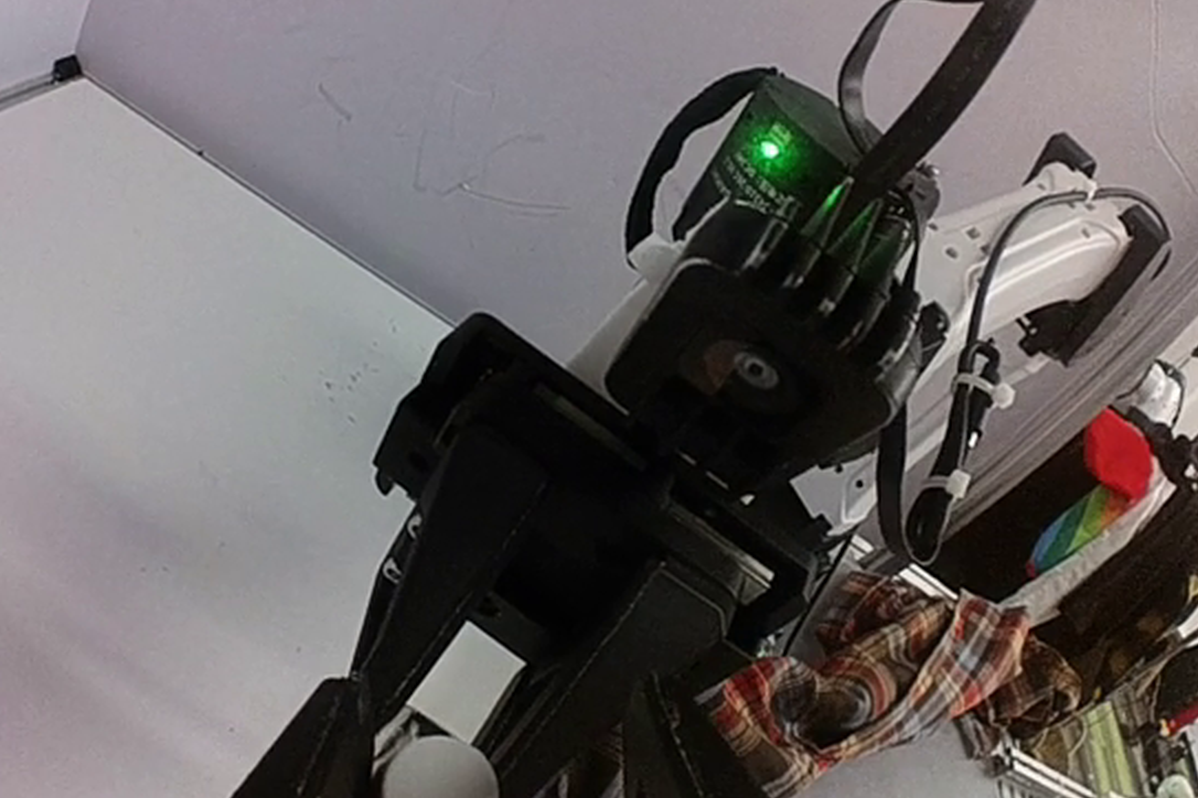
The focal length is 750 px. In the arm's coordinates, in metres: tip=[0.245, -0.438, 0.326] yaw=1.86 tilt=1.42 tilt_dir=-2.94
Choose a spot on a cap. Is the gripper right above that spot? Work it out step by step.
Cap: at (435, 785)
Going straight down, the gripper lands at: (456, 742)
Offset right in the picture ~ -0.002 m
Offset up in the picture ~ -0.007 m
Picture right, in the arm's axes = (cos(yaw), sin(yaw)) = (cos(1.86), sin(1.86)) = (-0.285, 0.958)
Picture up, in the arm's axes = (-sin(yaw), cos(yaw)) = (-0.958, -0.285)
Move = offset right * picture right + offset up * picture up = -0.002 * (-0.285, 0.958) + (-0.007) * (-0.958, -0.285) = (0.007, 0.000) m
New position = tip + move = (0.245, -0.438) + (0.007, 0.000) = (0.252, -0.438) m
Distance to move = sqrt(0.007**2 + 0.000**2) = 0.007 m
Lined up (within 0.02 m)? 0.007 < 0.02, so yes
